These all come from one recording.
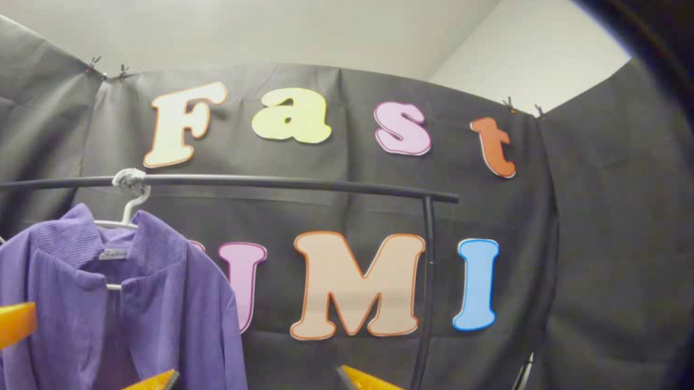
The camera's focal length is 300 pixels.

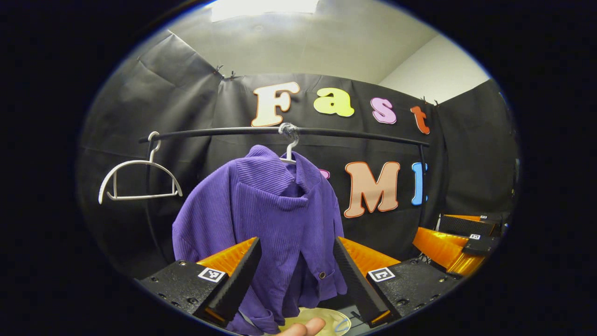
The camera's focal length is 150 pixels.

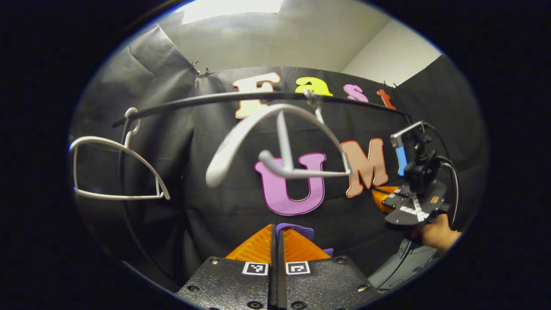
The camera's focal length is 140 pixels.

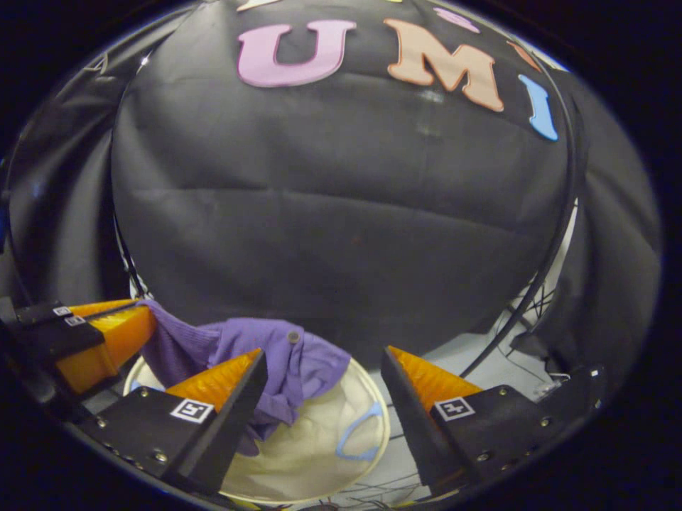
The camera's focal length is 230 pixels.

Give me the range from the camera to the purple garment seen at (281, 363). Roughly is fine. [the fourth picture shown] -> Around 0.36m
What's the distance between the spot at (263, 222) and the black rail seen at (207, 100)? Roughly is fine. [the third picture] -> Around 0.52m
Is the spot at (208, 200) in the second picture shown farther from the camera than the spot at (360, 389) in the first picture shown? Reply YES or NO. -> YES
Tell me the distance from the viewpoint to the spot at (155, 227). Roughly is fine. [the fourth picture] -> Around 0.40m
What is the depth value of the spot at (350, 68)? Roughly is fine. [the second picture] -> Around 1.39m
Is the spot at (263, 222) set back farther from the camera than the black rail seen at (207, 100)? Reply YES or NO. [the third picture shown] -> YES
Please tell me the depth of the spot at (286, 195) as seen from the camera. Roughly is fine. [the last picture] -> Around 0.44m
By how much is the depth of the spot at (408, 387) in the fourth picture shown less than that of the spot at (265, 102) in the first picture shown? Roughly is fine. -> 0.79m
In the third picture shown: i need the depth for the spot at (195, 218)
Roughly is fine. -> Around 0.45m
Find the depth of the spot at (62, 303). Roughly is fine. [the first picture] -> Around 0.19m
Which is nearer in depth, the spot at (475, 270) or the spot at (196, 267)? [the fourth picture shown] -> The spot at (196, 267)
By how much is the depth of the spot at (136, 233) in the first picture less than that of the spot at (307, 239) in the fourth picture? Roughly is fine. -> 0.19m
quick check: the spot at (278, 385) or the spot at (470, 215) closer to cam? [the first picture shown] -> The spot at (278, 385)
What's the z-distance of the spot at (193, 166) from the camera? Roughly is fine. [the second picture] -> Around 0.56m
